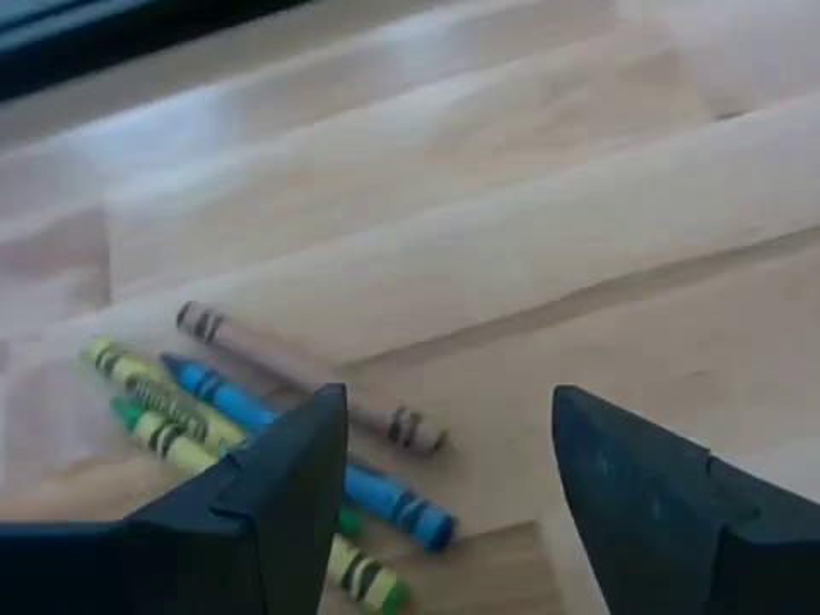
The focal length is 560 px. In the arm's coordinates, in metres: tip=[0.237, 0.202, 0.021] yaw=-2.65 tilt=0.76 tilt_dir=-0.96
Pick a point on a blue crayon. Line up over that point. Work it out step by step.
Blue crayon: pixel (380, 494)
Where the gripper would land: (456, 438)
Gap right in the image ≈ -0.019 m
Gap up in the image ≈ -0.014 m
Image right, in the arm's axes = (cos(yaw), sin(yaw)) = (cos(-2.65), sin(-2.65)) = (-0.882, -0.472)
Image up, in the arm's axes = (-sin(yaw), cos(yaw)) = (0.472, -0.882)
Move = gap right · image right + gap up · image up = -0.019 · (-0.882, -0.472) + (-0.014) · (0.472, -0.882) = (0.010, 0.021) m
Target = tip + move = (0.237, 0.202) + (0.010, 0.021) = (0.247, 0.223) m
Distance to move = √(0.010² + 0.021²) = 0.023 m
Lined up before the move (within 0.02 m)? 0.023 ≥ 0.02, so no
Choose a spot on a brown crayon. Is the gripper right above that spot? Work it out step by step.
Brown crayon: pixel (383, 415)
Where the gripper would land: (456, 438)
Gap right in the image ≈ -0.019 m
Gap up in the image ≈ 0.005 m
Image right, in the arm's axes = (cos(yaw), sin(yaw)) = (cos(-2.65), sin(-2.65)) = (-0.882, -0.472)
Image up, in the arm's axes = (-sin(yaw), cos(yaw)) = (0.472, -0.882)
Move = gap right · image right + gap up · image up = -0.019 · (-0.882, -0.472) + 0.005 · (0.472, -0.882) = (0.019, 0.005) m
Target = tip + move = (0.237, 0.202) + (0.019, 0.005) = (0.256, 0.207) m
Distance to move = √(0.019² + 0.005²) = 0.01965 m
Lined up (within 0.02 m)? 0.01965 < 0.02, so yes
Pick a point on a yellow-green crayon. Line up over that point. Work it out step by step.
Yellow-green crayon: pixel (159, 434)
Where the gripper would land: (456, 438)
Gap right in the image ≈ -0.078 m
Gap up in the image ≈ 0.002 m
Image right, in the arm's axes = (cos(yaw), sin(yaw)) = (cos(-2.65), sin(-2.65)) = (-0.882, -0.472)
Image up, in the arm's axes = (-sin(yaw), cos(yaw)) = (0.472, -0.882)
Move = gap right · image right + gap up · image up = -0.078 · (-0.882, -0.472) + 0.002 · (0.472, -0.882) = (0.070, 0.035) m
Target = tip + move = (0.237, 0.202) + (0.070, 0.035) = (0.307, 0.237) m
Distance to move = √(0.070² + 0.035²) = 0.078 m
Lined up before the move (within 0.02 m)? 0.078 ≥ 0.02, so no
